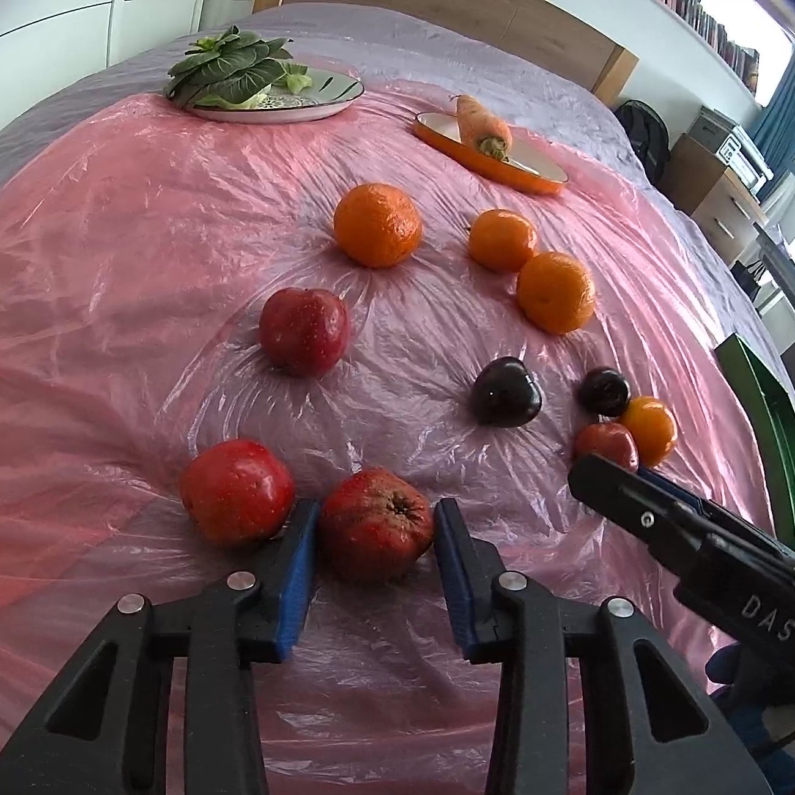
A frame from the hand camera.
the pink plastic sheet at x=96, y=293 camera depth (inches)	5
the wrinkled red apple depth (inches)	4
